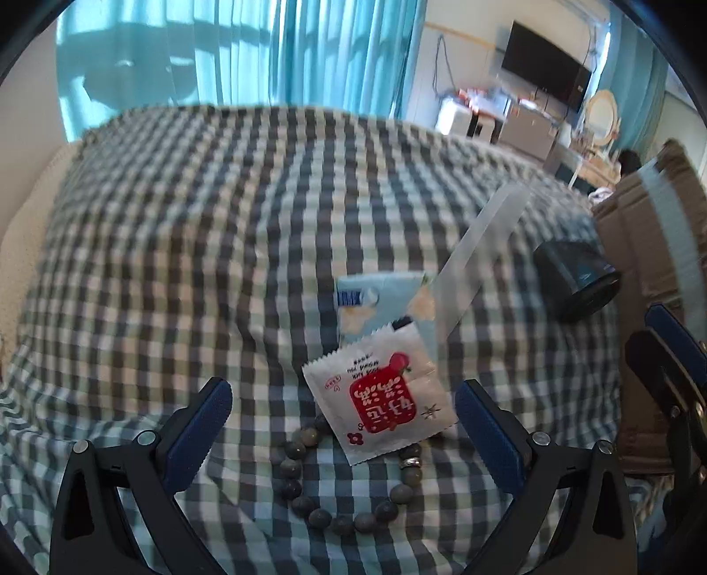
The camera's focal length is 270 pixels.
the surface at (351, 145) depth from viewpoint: 9 inches
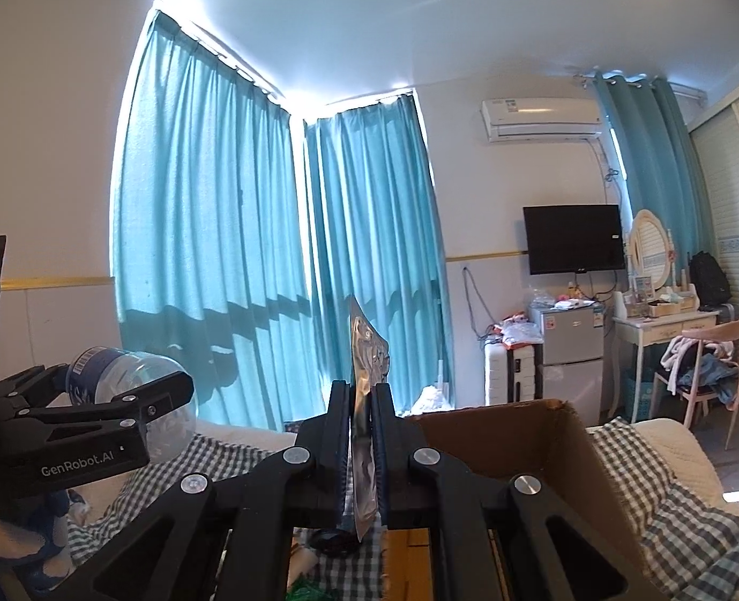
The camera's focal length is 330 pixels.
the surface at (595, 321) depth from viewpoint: 60 inches
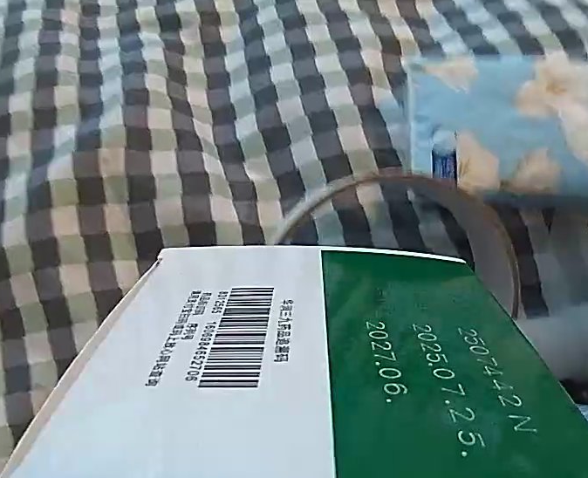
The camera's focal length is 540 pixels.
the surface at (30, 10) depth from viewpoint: 9 inches
